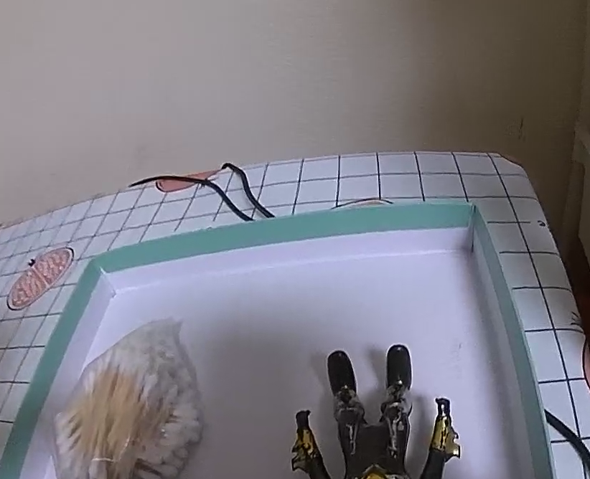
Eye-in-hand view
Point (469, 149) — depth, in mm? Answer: 397
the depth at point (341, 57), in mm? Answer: 372
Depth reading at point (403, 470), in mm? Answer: 121
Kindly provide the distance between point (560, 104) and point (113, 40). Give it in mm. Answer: 417
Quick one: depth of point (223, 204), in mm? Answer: 333
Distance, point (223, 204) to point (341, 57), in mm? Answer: 170
